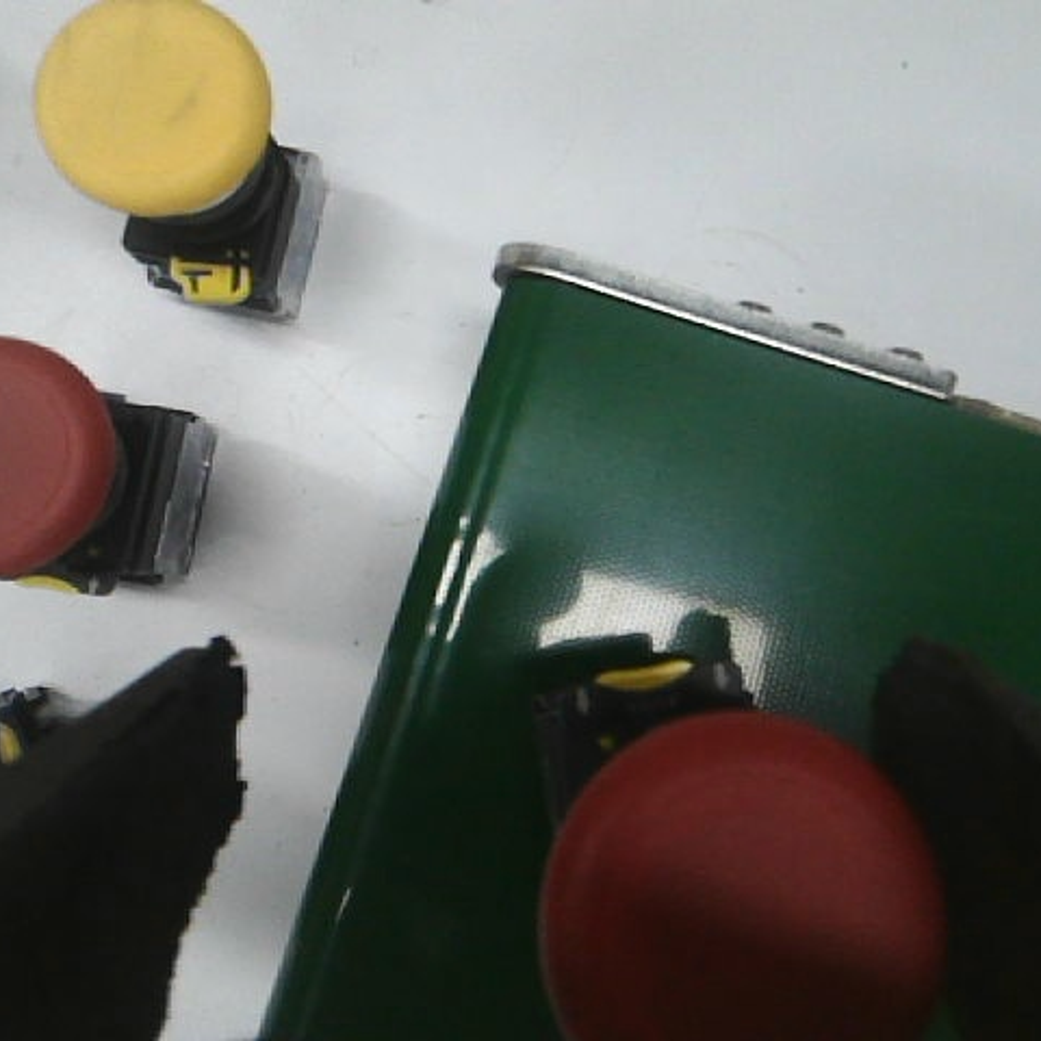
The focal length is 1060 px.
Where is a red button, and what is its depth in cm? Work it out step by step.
Location: (740, 898)
Edge pixels: (545, 876), (935, 876)
Size in pixels = 935 - 545 = 390 px
Real size ≈ 3.4 cm
Depth = focal length · real size / size in pixels = 1060 · 3.4 / 390 = 9.2 cm
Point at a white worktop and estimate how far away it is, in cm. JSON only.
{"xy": [784, 131], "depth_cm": 26.2}
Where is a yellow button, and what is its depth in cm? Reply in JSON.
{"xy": [178, 131], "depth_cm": 17.6}
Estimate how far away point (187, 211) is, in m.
0.181
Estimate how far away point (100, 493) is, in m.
0.170
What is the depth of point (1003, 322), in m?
0.260
